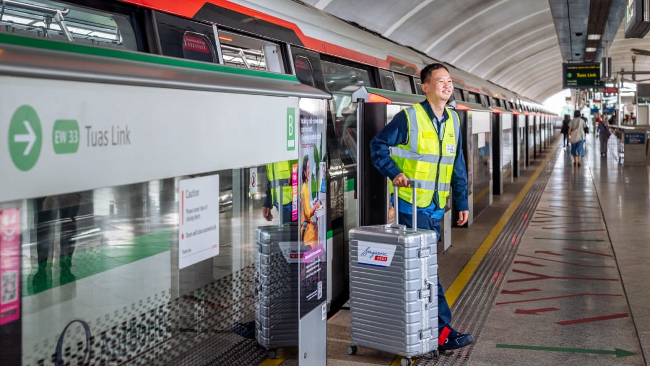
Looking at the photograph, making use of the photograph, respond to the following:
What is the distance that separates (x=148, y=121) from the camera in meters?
2.14

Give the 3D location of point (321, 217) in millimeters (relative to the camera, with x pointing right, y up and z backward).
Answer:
(-19, -186, -3662)

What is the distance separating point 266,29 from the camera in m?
4.76

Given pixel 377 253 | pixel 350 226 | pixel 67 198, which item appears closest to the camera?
pixel 67 198

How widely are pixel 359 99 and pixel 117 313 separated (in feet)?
9.49

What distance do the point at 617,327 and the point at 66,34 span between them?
421 cm

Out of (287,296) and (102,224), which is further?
(287,296)

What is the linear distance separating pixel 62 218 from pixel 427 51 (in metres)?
14.1

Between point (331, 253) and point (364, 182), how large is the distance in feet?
2.15

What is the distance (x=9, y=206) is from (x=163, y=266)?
940 mm

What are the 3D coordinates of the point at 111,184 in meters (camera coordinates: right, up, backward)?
(-0.63, -0.01, -1.99)

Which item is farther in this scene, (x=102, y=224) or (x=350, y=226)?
(x=350, y=226)

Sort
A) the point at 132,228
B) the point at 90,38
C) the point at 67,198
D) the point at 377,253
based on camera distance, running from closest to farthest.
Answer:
the point at 67,198, the point at 132,228, the point at 90,38, the point at 377,253

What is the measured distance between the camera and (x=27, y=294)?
2121 millimetres

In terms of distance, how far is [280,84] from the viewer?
121 inches

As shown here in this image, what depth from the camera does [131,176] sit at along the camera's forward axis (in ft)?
6.77

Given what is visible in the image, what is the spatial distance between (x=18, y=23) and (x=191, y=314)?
152cm

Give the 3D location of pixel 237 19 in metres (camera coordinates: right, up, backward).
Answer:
(-0.57, 1.06, -4.39)

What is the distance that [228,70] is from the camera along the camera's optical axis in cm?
270

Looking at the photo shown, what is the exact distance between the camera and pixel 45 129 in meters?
1.79

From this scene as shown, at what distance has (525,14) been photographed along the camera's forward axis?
17.6 meters

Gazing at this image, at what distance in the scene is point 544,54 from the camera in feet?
95.5

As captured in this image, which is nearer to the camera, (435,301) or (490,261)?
(435,301)
